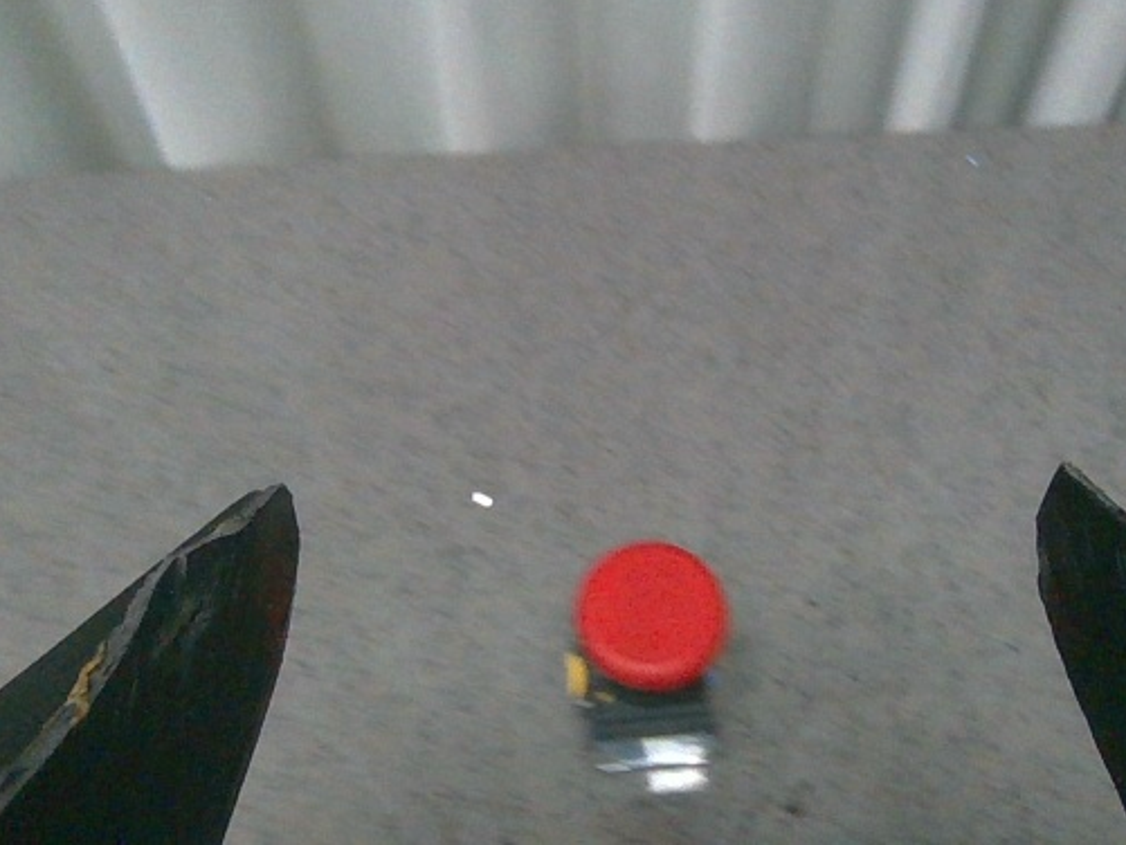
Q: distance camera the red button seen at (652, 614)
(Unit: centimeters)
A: around 22.1cm
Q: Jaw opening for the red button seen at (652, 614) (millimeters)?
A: around 37mm
